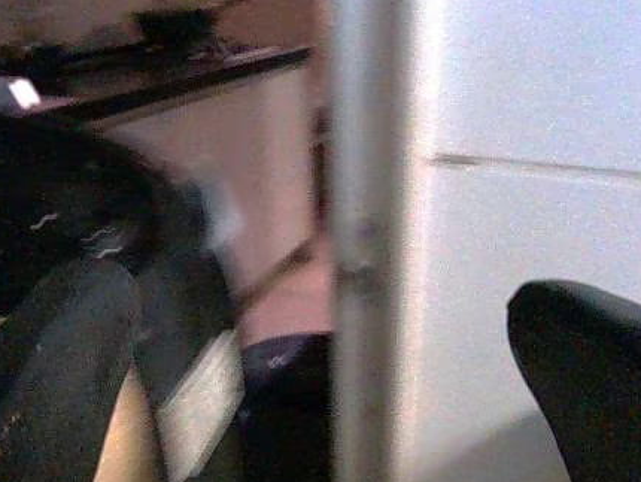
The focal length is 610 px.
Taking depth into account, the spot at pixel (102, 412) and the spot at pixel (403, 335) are 36.3 cm apart.
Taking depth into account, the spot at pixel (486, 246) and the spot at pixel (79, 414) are 34.2 cm apart.
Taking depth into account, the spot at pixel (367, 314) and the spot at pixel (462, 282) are 7.0 cm apart.
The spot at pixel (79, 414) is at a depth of 7.7 cm.
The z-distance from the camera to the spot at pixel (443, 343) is 43.5 cm.
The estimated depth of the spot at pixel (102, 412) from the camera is 8.5 cm.
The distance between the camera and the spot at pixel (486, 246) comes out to 39.0 cm.
